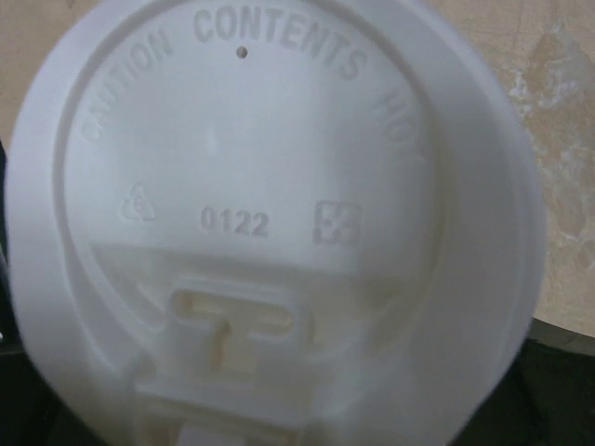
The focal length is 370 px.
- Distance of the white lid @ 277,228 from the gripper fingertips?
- about 3.5 in
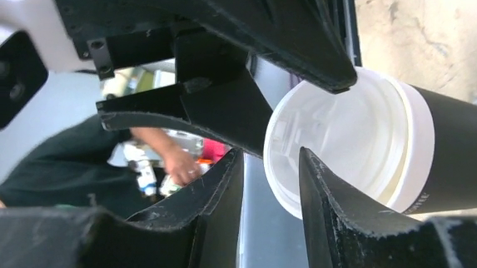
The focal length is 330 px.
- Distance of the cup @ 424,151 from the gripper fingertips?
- about 3.0 in
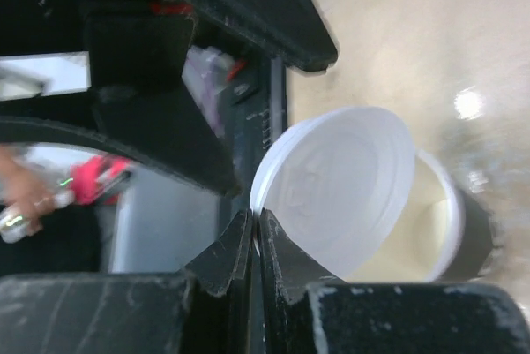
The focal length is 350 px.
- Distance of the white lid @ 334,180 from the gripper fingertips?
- about 1.7 in
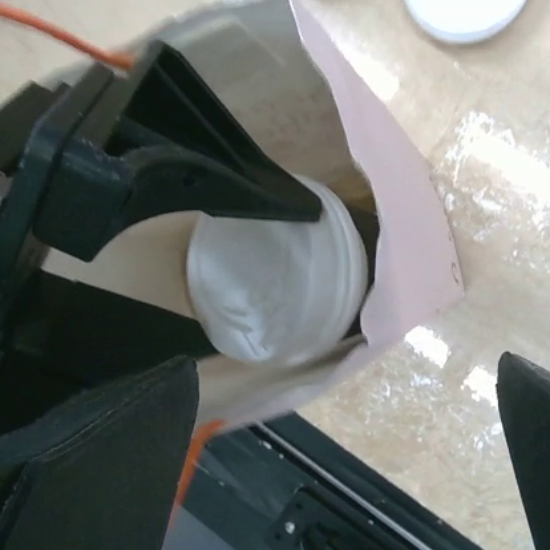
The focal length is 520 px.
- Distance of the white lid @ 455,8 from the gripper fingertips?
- about 12.7 in
